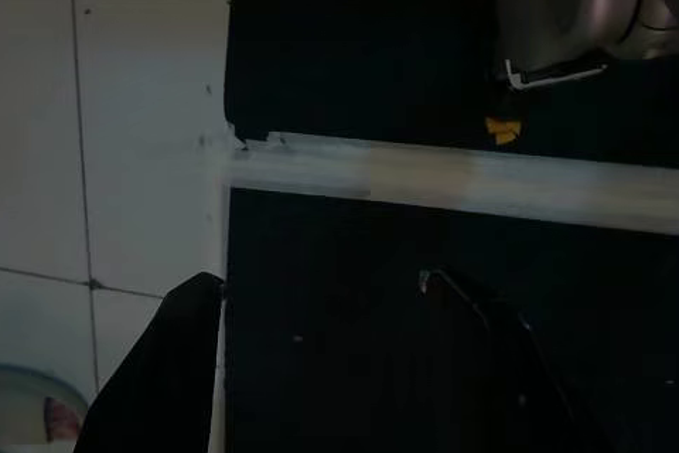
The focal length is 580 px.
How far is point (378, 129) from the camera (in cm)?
62.8
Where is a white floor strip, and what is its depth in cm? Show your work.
Position in the image: (542, 188)
Endpoints: (480, 212), (485, 152)
Size in pixels = sqrt((485 - 480)^2 + (212 - 152)^2) = 60 px
Physical size ≈ 6.7 cm
Distance from the camera = focal length * physical size / size in pixels = 580 * 6.7 / 60 = 64.8 cm
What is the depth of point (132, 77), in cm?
67.1
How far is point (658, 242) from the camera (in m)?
0.619
